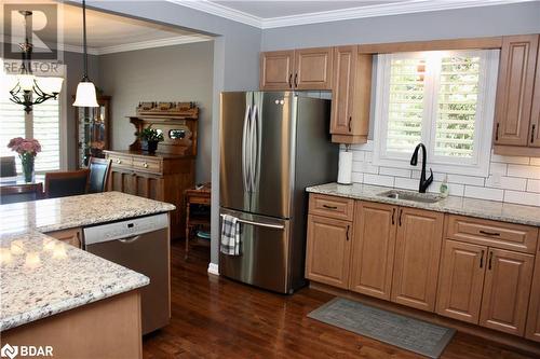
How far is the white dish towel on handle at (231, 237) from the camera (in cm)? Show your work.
Edges: (230, 214), (230, 255)
True size ≈ 37.3 cm
Size in pixels = 255 − 214 = 41 px
Focal length ≈ 440 px
Distance = focal length × true size ÷ size in pixels = 440 × 37.3 ÷ 41 = 400.3 cm
